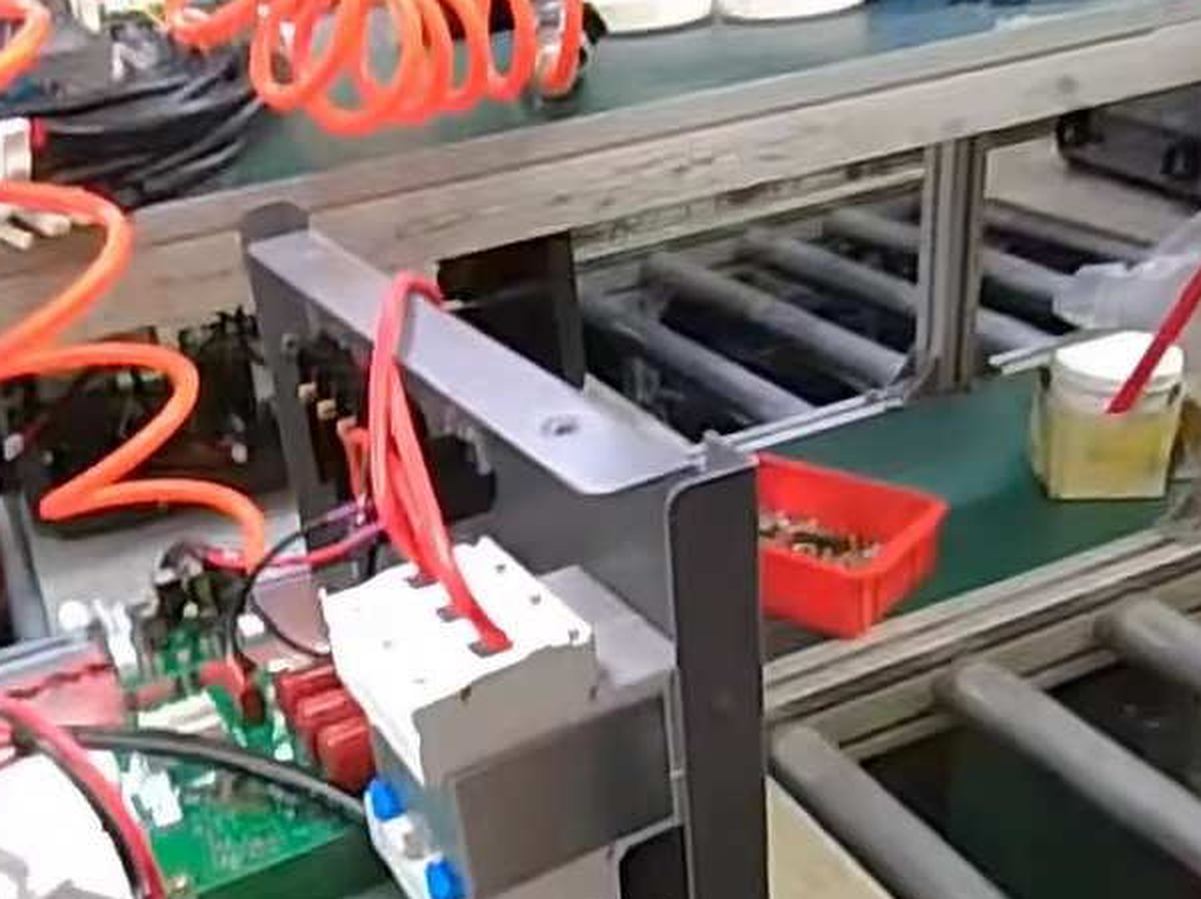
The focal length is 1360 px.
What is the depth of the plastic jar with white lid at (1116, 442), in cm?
111.3
